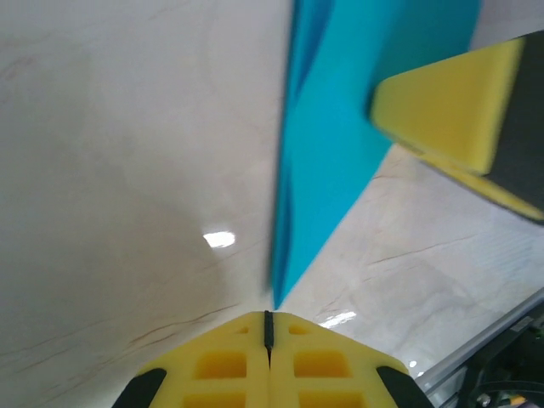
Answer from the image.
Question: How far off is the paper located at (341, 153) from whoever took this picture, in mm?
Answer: Roughly 111 millimetres from the viewpoint.

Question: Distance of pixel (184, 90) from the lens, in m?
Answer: Pixel (184, 90) sits about 0.077 metres away.

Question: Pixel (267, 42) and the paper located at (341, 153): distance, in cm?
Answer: 4.3 centimetres

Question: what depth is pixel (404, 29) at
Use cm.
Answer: 11.4 centimetres or so.

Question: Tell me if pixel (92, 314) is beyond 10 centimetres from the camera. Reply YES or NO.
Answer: NO

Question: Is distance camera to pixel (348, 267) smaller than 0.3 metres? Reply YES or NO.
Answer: YES

